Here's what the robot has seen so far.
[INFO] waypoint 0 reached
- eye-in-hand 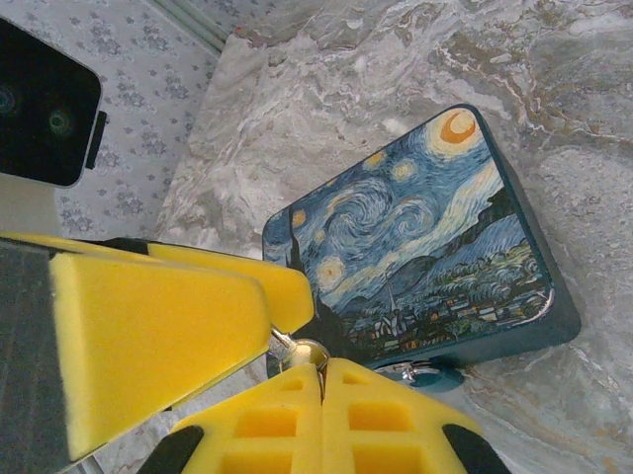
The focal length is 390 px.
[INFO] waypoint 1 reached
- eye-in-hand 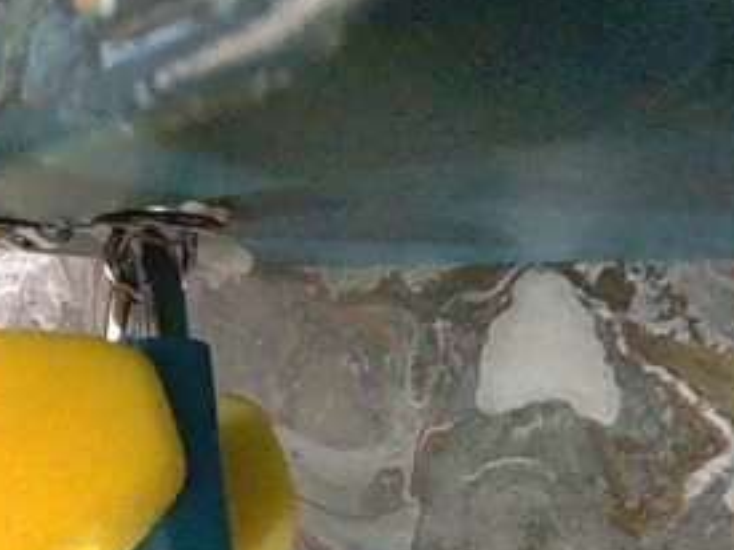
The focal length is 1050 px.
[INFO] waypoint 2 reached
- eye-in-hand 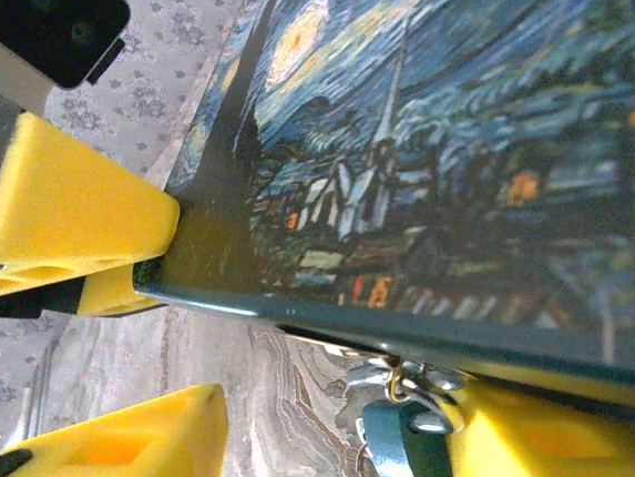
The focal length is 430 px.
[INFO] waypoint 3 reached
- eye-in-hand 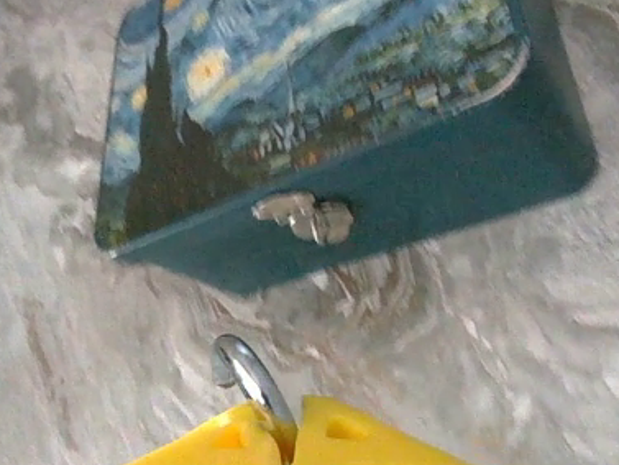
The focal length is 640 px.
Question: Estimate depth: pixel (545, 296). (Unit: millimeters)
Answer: 214 mm, roughly.

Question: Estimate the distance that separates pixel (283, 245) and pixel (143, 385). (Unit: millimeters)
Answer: Around 125 mm, point to point.

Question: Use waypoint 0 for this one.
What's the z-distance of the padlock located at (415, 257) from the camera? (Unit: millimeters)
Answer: The depth is 204 mm.

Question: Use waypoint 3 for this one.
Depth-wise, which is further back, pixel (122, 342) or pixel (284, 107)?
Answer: Farther: pixel (122, 342)

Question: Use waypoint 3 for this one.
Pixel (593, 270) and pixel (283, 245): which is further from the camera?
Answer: My answer is pixel (283, 245).

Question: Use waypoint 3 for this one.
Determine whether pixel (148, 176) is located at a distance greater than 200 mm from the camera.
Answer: Yes

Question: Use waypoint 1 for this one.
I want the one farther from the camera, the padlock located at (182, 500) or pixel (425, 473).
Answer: Pixel (425, 473) is farther.

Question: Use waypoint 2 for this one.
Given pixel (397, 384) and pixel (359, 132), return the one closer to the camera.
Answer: The nearer one is pixel (359, 132).

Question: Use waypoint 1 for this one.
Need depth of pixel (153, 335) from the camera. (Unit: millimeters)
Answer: Pixel (153, 335) sits about 96 mm away.

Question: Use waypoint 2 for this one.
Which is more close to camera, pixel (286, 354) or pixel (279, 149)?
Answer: Pixel (279, 149), I think.

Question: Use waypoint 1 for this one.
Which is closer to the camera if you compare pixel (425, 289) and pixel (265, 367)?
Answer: It looks like pixel (425, 289) is nearer.

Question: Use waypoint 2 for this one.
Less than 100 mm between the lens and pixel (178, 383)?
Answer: No

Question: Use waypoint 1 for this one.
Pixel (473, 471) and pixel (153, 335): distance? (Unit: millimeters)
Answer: I'd say 55 mm.

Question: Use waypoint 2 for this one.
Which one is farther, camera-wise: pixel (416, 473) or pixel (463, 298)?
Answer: pixel (416, 473)

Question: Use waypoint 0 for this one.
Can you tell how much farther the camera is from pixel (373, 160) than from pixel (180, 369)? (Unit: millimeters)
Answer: Around 176 mm, I think.

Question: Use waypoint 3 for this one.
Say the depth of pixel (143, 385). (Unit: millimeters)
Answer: I'd say 315 mm.

